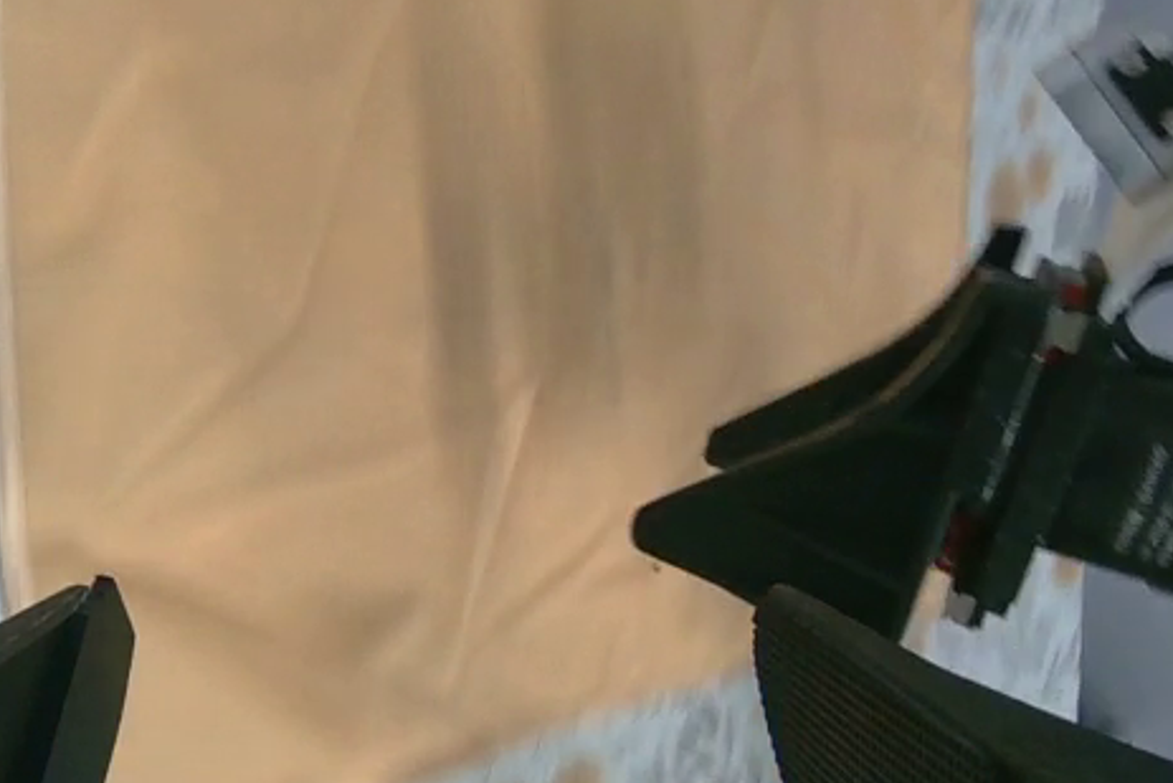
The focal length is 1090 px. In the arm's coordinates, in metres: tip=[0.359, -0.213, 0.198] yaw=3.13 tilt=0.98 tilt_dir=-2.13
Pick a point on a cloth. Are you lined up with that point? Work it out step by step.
Cloth: at (477, 117)
Where the gripper would land if it went straight down: (22, 477)
Error right in the image ~ 0.154 m
Error up in the image ~ 0.115 m
Image right, in the arm's axes = (cos(yaw), sin(yaw)) = (cos(3.13), sin(3.13)) = (-1.000, 0.012)
Image up, in the arm's axes = (-sin(yaw), cos(yaw)) = (-0.012, -1.000)
Move = error right * image right + error up * image up = 0.154 * (-1.000, 0.012) + 0.115 * (-0.012, -1.000) = (-0.155, -0.113) m
Goal = tip + move = (0.359, -0.213) + (-0.155, -0.113) = (0.204, -0.326) m
Distance to move = sqrt((-0.155)**2 + (-0.113)**2) = 0.192 m
Lined up (within 0.02 m)? 0.192 >= 0.02, so no
